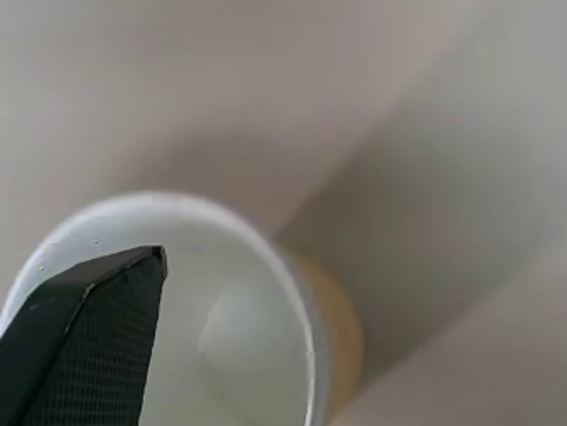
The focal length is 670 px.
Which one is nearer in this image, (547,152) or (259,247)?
(259,247)

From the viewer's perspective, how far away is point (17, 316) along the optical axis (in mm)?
72

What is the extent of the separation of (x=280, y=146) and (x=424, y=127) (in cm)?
4.8

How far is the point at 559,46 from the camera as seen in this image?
198mm

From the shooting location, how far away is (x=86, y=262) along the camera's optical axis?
9.2 cm

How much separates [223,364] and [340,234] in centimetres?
5.8

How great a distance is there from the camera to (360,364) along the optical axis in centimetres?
20.6

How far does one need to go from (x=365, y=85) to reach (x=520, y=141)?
53 millimetres

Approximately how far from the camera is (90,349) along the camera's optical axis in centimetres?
7.4

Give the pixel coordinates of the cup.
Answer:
(181,377)

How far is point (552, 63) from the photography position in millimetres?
199

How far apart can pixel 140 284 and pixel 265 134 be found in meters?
0.140

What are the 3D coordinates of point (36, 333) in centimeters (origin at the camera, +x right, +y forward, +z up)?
(-2.5, 7.0, -1.2)

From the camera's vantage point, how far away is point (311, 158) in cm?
22.2

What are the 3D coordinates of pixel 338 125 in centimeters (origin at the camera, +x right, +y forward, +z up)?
(1.8, 22.0, 2.9)

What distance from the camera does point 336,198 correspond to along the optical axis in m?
0.218

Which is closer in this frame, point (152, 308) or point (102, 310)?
point (102, 310)
